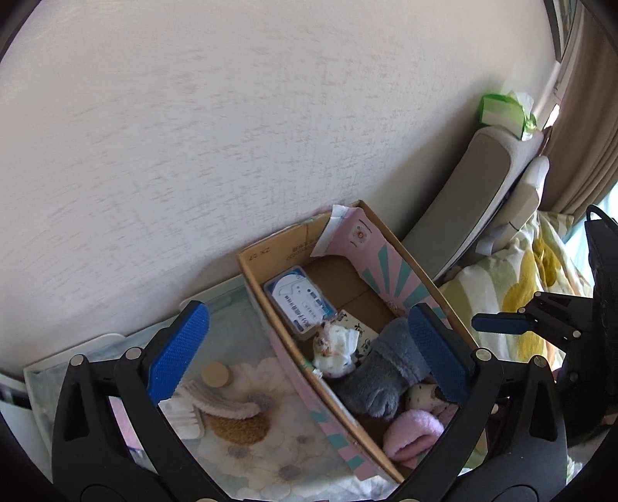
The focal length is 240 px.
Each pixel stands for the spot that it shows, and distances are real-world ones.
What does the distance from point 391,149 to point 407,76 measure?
105 mm

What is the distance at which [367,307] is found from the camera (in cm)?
32.2

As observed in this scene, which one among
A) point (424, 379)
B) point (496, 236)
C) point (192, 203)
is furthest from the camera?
point (496, 236)

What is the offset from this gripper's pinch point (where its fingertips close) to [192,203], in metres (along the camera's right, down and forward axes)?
(-0.099, -0.068, 0.055)

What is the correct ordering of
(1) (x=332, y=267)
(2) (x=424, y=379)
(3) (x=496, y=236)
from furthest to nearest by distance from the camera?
(3) (x=496, y=236) > (1) (x=332, y=267) > (2) (x=424, y=379)

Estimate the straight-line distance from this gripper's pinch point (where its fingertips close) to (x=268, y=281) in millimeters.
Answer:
192

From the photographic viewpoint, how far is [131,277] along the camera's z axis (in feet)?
0.649

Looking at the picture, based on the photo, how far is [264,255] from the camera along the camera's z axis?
10.93 inches

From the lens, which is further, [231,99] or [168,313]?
[168,313]

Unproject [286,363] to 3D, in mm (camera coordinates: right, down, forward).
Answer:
(-24, 132, 237)

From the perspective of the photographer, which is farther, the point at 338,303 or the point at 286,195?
the point at 338,303

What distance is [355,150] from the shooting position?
249 millimetres

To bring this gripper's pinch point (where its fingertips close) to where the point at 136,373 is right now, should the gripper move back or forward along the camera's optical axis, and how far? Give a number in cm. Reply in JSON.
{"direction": "back", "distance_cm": 7.7}

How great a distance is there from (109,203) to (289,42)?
175 millimetres

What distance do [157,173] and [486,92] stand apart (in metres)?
0.556

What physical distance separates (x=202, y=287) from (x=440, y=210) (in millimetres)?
421

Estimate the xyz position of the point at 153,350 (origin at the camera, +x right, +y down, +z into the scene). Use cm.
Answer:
(-5.7, 3.9, 6.7)

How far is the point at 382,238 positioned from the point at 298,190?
0.401 ft

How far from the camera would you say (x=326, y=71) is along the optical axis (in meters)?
0.153

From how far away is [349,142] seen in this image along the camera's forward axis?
236 millimetres

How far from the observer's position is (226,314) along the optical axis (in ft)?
0.959

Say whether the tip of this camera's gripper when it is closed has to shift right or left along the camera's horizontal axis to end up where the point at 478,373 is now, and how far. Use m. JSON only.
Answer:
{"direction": "right", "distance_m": 0.056}

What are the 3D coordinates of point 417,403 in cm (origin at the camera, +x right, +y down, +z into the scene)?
(13.8, 20.5, 22.9)

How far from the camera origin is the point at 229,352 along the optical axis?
0.264 meters

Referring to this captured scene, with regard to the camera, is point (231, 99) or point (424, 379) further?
point (424, 379)

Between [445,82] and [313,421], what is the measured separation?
464mm

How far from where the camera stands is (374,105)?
20.9 cm
